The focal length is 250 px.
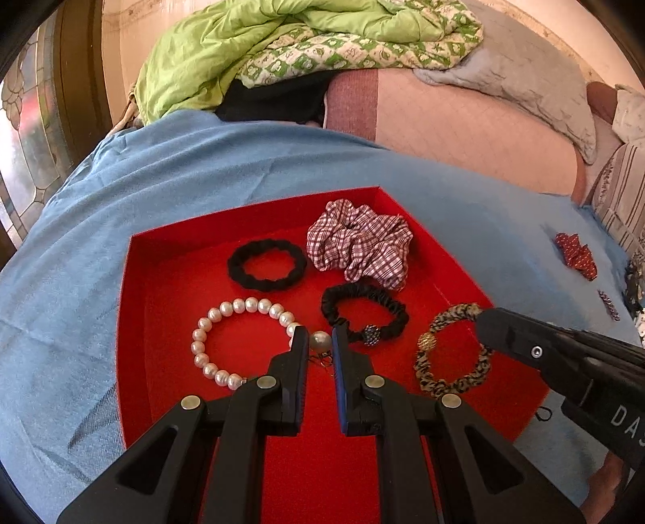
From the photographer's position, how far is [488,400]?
0.126 metres

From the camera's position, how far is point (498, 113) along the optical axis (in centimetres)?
37.1

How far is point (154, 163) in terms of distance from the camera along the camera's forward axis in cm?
28.2

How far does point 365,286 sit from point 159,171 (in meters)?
0.320

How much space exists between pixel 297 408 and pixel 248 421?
1.8cm

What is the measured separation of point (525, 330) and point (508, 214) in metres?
0.334

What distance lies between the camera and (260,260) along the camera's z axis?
196mm

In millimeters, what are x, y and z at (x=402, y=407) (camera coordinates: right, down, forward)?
(25, 42, 65)

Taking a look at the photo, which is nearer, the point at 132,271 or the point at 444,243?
the point at 132,271

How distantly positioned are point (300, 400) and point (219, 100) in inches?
23.08

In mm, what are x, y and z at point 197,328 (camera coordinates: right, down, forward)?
(-83, 40, 150)

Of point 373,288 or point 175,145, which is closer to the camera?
point 373,288

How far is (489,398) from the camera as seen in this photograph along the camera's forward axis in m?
0.127

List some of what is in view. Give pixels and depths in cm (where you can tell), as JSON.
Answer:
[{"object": "pearl bracelet", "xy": [226, 343]}, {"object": "green quilt", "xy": [282, 48]}, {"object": "checked scrunchie", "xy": [359, 242], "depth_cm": 17.4}, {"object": "black beaded hair tie", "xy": [363, 315]}, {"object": "plain black hair tie", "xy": [266, 264]}, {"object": "leopard-print hair tie", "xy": [452, 351]}]

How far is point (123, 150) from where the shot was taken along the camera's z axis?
0.349 meters

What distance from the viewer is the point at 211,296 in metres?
0.169

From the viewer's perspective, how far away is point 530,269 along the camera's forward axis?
22.3cm

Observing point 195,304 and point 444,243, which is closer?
point 195,304
